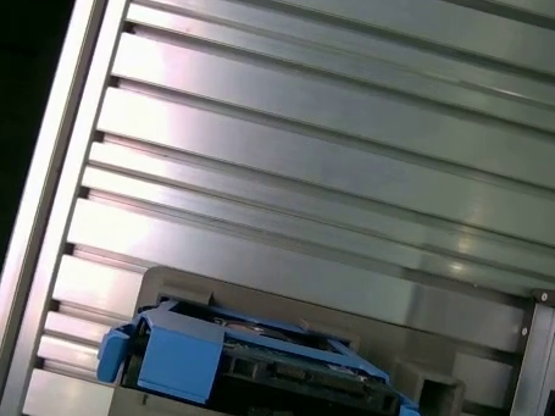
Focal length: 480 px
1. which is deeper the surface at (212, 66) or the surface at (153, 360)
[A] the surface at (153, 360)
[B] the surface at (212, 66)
B
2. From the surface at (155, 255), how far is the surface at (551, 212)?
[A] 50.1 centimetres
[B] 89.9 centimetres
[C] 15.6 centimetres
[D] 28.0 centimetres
D
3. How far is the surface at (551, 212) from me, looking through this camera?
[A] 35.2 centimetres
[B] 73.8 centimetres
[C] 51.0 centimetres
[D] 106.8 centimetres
A
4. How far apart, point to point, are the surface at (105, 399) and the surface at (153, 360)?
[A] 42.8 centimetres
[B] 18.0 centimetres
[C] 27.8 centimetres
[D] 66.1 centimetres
B
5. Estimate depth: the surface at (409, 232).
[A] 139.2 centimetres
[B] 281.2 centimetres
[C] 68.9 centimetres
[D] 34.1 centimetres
D
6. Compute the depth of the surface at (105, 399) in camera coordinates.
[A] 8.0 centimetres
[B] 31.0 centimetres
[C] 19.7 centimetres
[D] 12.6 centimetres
B
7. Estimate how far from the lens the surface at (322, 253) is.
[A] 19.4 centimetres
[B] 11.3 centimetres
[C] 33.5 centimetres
C
